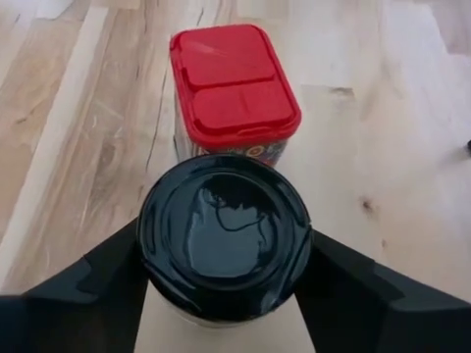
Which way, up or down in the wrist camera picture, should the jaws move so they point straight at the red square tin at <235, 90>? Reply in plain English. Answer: Move up in the image.
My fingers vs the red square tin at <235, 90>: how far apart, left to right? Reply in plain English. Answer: Approximately 0.8 cm to the right.
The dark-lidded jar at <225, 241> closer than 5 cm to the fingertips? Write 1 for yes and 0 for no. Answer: 1
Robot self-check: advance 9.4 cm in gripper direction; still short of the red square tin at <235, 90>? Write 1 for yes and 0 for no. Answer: 0
